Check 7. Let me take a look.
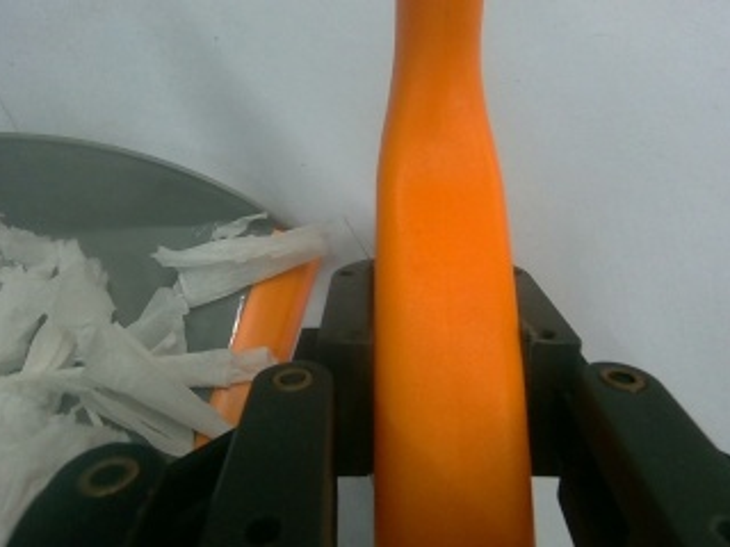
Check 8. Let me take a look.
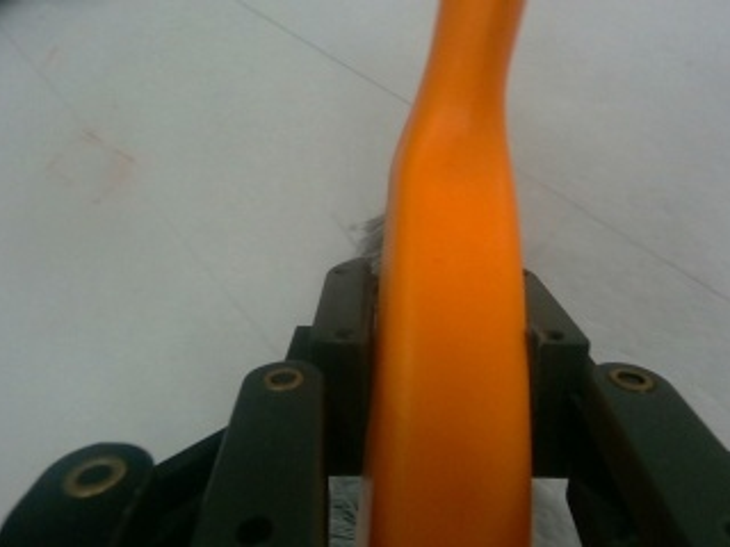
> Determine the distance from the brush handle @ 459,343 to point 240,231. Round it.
They're about 12 centimetres apart.
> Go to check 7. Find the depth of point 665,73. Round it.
It's 20 centimetres away.
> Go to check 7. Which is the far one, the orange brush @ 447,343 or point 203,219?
Point 203,219, I'd say.
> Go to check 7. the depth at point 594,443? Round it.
6 centimetres from the camera.
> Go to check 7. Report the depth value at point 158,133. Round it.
It's 18 centimetres away.
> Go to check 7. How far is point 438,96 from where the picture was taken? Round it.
It's about 9 centimetres away.
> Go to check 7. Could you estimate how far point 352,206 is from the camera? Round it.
Looks like 17 centimetres.
